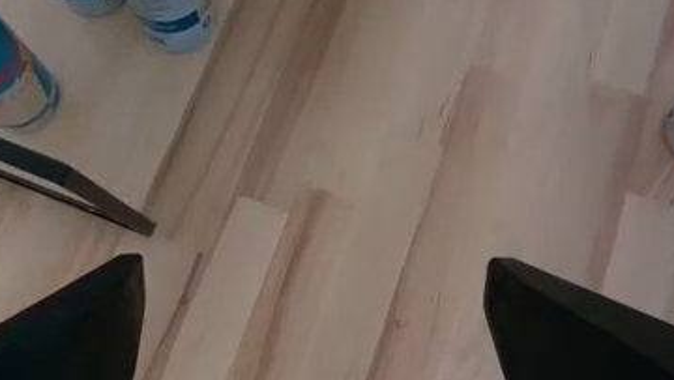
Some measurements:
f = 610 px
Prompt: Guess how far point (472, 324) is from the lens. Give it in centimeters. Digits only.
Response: 44.8

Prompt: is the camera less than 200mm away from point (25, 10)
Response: nope

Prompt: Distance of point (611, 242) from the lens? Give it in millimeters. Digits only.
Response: 468

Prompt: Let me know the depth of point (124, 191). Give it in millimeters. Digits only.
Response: 407

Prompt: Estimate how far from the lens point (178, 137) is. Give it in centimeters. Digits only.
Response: 42.8

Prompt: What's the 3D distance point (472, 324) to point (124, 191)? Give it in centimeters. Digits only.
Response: 26.5

